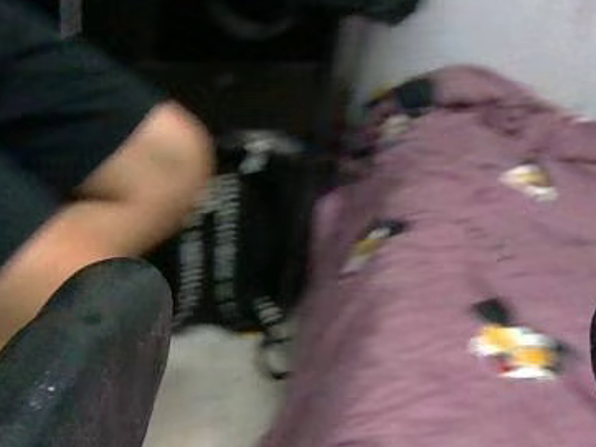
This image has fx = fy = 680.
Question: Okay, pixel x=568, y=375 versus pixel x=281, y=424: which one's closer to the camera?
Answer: pixel x=568, y=375

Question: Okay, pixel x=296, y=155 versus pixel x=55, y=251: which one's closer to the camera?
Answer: pixel x=55, y=251

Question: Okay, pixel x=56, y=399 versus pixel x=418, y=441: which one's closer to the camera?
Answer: pixel x=56, y=399

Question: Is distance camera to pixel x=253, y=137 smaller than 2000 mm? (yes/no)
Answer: yes

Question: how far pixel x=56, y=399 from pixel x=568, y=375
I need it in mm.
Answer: 680 mm

